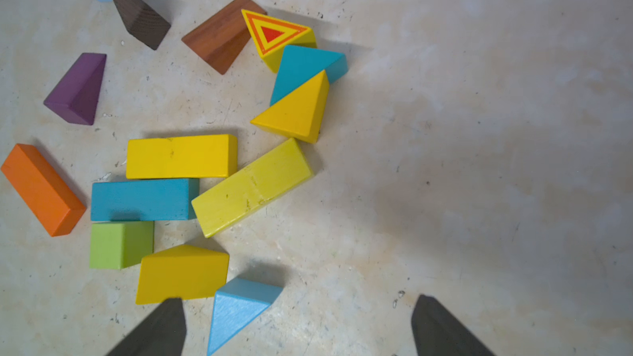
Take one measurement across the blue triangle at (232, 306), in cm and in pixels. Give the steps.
True size ≈ 2.6 cm
Edge pixels: (218, 290), (247, 324)
Size in pixels = √((247 − 218)² + (324 − 290)²) = 45 px
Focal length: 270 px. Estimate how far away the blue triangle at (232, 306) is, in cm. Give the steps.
Distance = focal length × true size / size in pixels = 270 × 2.6 / 45 = 15.6 cm
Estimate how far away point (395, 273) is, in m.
0.171
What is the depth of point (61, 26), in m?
0.268
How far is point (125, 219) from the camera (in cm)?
20.8
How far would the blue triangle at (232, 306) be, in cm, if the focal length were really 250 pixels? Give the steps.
Distance = focal length × true size / size in pixels = 250 × 2.6 / 45 = 14.4 cm
